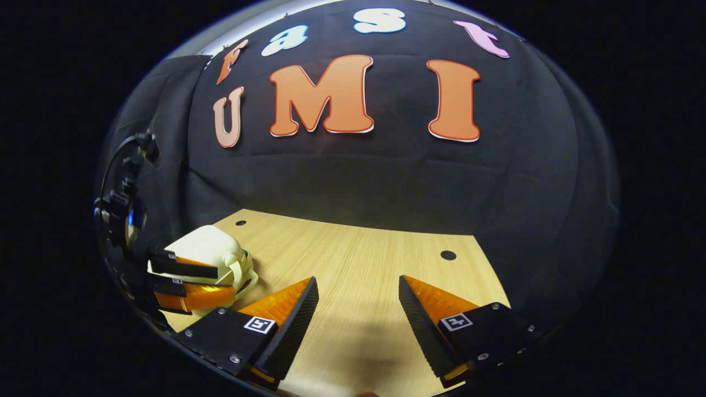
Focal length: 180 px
- Please give distance of the black cloth wall near (353, 176) from the spot at (280, 303). (Unit: m) Roughly is fine. Tell me briefly.
- Straight line: 0.50 m.
- Let me know the depth of the black cloth wall near (353, 176). (Unit: m) Roughly is fine. Answer in a sentence.
- It's about 0.56 m away.
- does the spot at (359, 317) sit further than 0.5 m away from the lens
- No
- Please determine whether the spot at (469, 314) is closer to the camera than the spot at (464, 152).
- Yes
- The spot at (280, 303) is it farther from camera than the spot at (364, 122)?
- No
- Q: distance between the spot at (359, 317) and the spot at (364, 122), in m? Roughly is fine. Answer in a sentence.
- That's roughly 0.56 m.
